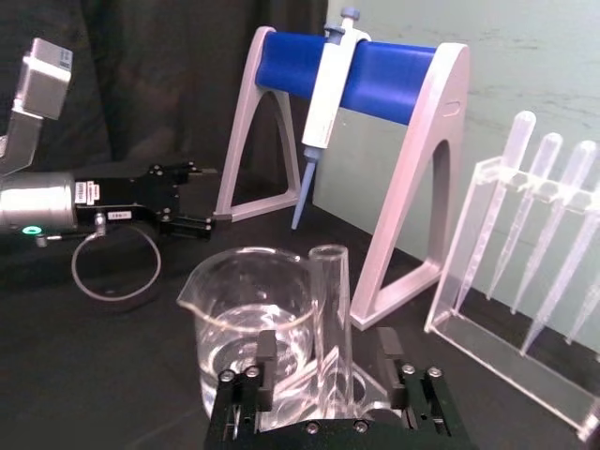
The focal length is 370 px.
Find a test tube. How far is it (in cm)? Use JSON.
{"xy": [550, 144], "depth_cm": 27.8}
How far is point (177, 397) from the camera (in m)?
0.308
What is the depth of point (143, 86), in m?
0.745
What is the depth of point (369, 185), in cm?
94.6
